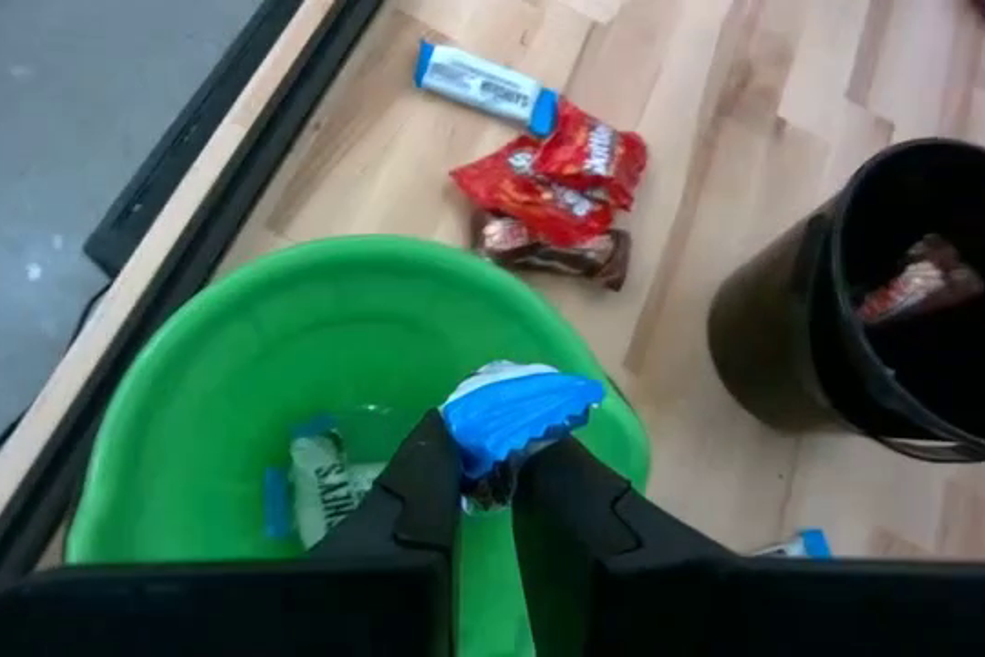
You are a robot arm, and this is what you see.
Question: More than 100 mm wide: is that true of the red wrapper @ (591, 157)? Format: JSON
Answer: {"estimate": false}

Question: Range to the red wrapper @ (591, 157), in millimeters? Format: JSON
Answer: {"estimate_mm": 346}

